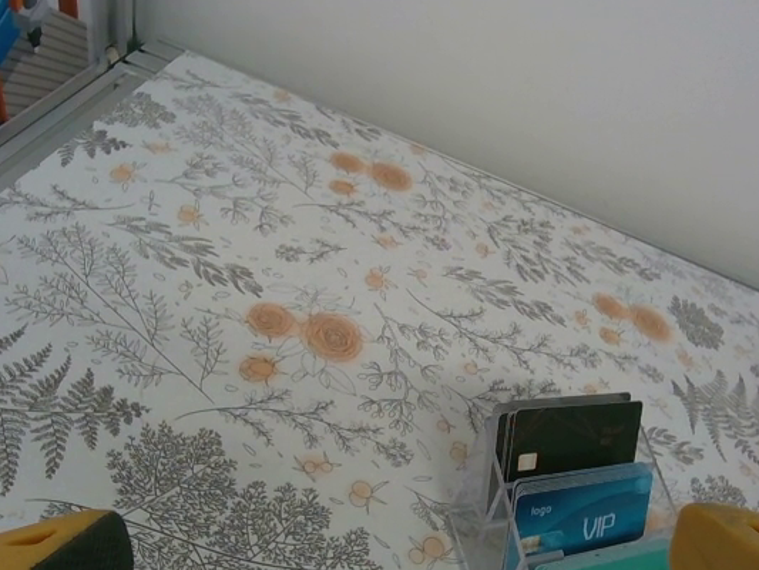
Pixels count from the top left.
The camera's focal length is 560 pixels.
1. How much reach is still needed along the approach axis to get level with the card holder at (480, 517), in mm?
approximately 141 mm
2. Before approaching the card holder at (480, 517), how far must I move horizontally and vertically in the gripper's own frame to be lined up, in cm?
4.3 cm right, 13.2 cm down
